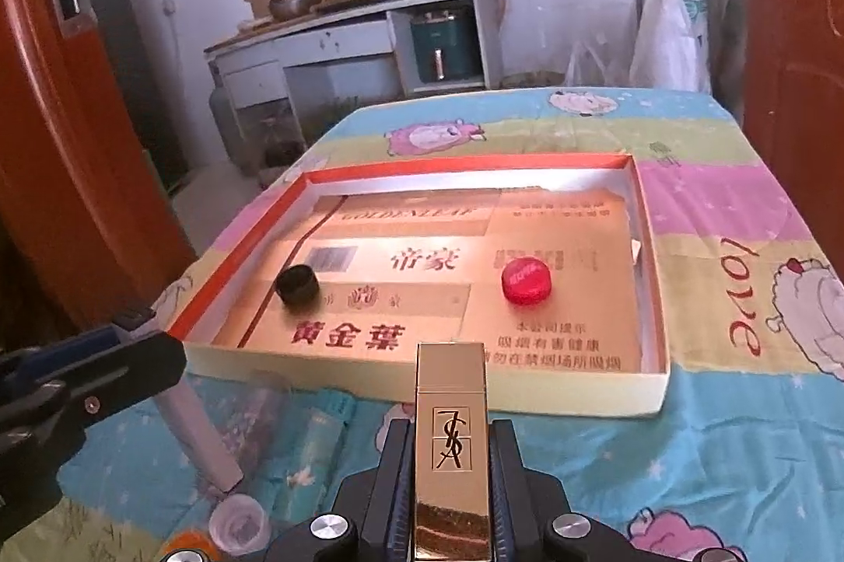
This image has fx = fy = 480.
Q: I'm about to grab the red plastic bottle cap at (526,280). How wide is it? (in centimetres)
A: 2.9 cm.
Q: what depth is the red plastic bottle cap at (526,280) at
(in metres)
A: 0.278 m.
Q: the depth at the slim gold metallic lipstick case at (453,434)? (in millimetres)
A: 111 mm.
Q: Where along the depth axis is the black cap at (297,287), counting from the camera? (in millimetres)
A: 315 mm.
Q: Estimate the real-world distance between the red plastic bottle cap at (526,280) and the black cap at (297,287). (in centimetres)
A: 15.3 cm.
